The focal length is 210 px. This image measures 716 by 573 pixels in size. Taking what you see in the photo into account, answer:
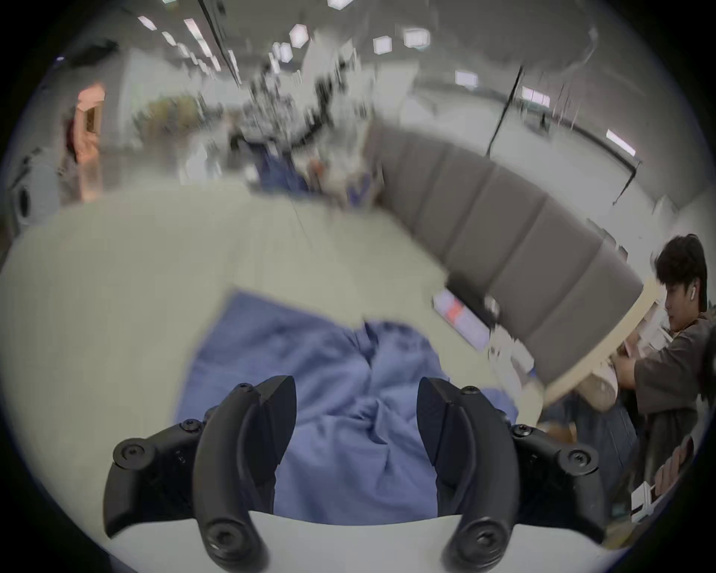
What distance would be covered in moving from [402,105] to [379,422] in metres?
2.845

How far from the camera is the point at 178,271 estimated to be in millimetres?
295

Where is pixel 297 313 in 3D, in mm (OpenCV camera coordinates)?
(-98, 42, 330)

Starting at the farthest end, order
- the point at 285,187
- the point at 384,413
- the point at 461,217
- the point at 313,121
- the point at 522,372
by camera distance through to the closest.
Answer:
the point at 313,121 > the point at 285,187 > the point at 461,217 > the point at 522,372 > the point at 384,413

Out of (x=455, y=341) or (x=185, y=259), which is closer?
(x=185, y=259)

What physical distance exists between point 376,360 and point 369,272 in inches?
9.01

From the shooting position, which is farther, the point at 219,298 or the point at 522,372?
the point at 522,372

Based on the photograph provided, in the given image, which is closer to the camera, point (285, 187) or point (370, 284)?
point (370, 284)

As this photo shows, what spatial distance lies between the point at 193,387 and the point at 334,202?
27.79 inches

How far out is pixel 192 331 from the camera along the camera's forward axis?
0.779 feet

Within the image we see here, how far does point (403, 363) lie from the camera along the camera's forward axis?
11.84 inches

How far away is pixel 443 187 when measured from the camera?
561 mm

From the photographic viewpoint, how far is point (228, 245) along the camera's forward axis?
389 millimetres

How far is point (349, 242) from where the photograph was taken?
0.548m

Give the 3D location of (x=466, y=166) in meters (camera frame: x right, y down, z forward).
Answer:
(0.304, -0.341, 0.485)

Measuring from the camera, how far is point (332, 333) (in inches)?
12.80

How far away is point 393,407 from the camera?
0.257m

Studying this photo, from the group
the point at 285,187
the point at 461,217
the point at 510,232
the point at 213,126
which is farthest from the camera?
the point at 213,126

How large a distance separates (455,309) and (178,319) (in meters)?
0.557

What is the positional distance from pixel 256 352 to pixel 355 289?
0.742 feet

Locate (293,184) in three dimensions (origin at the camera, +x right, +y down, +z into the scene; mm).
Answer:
(-234, -374, 688)

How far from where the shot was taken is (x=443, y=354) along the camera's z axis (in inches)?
14.48

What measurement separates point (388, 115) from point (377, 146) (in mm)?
2063
